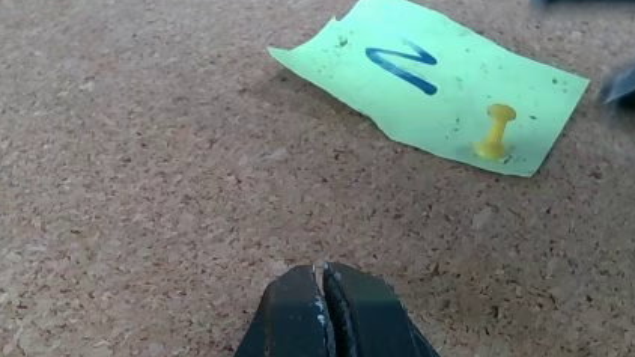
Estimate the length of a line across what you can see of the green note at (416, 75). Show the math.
Real size ≈ 7.8 cm
Edge pixels: (320, 32), (555, 139)
Apparent size = sqrt((555 - 320)^2 + (139 - 32)^2) = 258 px
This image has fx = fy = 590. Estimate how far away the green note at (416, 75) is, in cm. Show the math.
Distance = focal length * real size / apparent size = 590 * 7.8 / 258 = 17.8 cm
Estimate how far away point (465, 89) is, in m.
0.167
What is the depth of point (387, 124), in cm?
15.4
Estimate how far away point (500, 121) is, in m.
0.149
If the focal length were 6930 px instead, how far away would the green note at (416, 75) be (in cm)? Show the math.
Distance = focal length * real size / apparent size = 6930 * 7.8 / 258 = 209.5 cm
